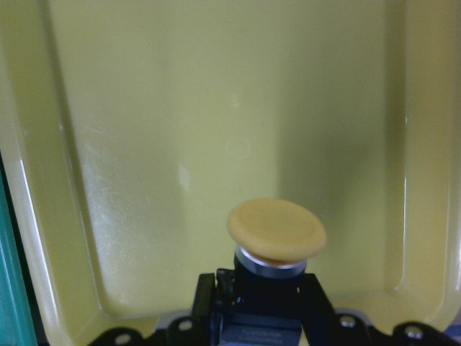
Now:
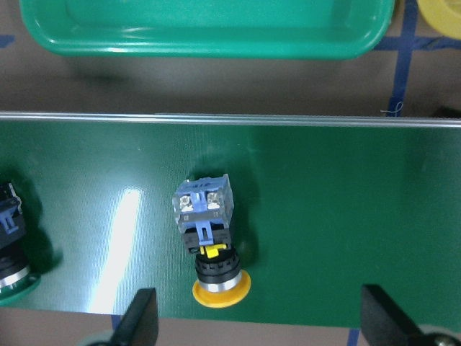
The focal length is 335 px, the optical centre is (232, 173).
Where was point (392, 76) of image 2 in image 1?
out of view
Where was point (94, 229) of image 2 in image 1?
out of view
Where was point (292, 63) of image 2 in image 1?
out of view
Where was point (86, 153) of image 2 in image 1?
out of view
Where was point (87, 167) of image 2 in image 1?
out of view
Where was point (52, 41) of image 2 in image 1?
out of view
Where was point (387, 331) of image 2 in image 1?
on the gripper
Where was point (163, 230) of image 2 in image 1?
out of view
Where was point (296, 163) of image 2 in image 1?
out of view
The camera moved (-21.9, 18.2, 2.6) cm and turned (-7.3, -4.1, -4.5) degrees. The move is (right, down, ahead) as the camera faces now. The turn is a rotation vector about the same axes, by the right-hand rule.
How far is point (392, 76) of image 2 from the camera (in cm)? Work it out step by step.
Same point in image 1: out of view, so can't triangulate
Estimated depth: about 25.1 cm
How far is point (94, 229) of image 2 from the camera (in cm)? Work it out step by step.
Same point in image 1: out of view, so can't triangulate
Estimated depth: about 23.5 cm
